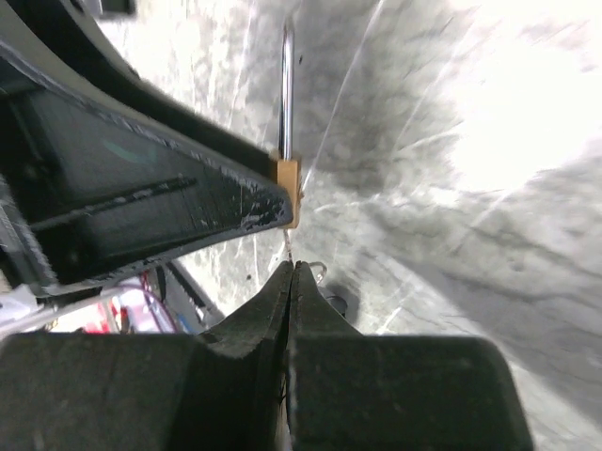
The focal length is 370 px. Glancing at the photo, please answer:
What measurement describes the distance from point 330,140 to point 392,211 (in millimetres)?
44

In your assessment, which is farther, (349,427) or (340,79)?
(340,79)

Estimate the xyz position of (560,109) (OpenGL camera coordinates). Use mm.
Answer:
(65, 30, -95)

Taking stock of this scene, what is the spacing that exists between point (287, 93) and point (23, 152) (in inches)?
3.27

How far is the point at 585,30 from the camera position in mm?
86

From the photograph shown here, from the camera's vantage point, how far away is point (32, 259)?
11.1 centimetres

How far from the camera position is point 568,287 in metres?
0.105

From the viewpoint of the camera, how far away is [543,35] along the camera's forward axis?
93 millimetres

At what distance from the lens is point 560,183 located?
0.326 ft

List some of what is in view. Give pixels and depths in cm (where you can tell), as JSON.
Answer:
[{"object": "padlock", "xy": [291, 193], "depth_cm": 13.4}, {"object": "thin silver key", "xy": [289, 246]}, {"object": "ring", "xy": [321, 274]}]

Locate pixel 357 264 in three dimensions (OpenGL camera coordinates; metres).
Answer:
(0.024, -0.019, -0.176)

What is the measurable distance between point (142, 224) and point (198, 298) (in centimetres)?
31.1

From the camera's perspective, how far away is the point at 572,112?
0.092 metres

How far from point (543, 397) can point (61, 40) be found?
0.691ft

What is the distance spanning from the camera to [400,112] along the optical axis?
0.133 metres

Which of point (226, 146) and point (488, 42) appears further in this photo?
point (226, 146)

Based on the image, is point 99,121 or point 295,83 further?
point 295,83

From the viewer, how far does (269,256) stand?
244 mm
